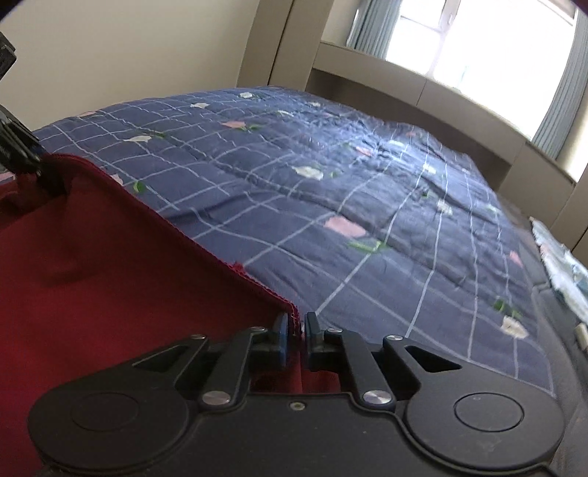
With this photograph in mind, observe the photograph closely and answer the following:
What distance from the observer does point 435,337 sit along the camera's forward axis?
0.711 ft

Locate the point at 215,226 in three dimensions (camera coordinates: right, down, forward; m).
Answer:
(-0.082, -0.026, 0.261)

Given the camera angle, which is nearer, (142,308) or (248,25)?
(142,308)

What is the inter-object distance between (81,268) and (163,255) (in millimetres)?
72

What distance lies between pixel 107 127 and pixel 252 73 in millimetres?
1667

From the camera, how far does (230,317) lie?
0.523ft

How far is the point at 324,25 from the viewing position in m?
1.289

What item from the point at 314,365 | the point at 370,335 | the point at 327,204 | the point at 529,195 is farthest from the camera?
the point at 529,195

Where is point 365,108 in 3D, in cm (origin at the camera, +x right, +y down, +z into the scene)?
(45.9, -99.7, 167.1)

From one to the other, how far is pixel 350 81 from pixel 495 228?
1637 millimetres

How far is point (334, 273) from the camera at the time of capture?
24.2 centimetres

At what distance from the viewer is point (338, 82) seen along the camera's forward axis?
1.691m

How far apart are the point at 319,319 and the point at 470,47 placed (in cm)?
240.4

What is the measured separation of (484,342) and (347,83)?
6.322 feet

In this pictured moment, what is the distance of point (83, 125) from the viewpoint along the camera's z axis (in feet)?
1.200

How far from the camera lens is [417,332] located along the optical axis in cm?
21.5

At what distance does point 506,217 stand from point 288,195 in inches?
22.26

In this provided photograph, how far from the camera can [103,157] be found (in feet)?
1.005

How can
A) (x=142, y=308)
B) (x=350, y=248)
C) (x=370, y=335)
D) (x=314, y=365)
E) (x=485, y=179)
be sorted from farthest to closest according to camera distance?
(x=485, y=179), (x=350, y=248), (x=370, y=335), (x=142, y=308), (x=314, y=365)

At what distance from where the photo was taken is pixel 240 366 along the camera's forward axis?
7.1cm

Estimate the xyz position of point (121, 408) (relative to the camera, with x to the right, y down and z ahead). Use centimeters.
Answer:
(-4.0, 3.5, 4.5)

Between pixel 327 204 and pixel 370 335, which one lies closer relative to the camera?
pixel 370 335
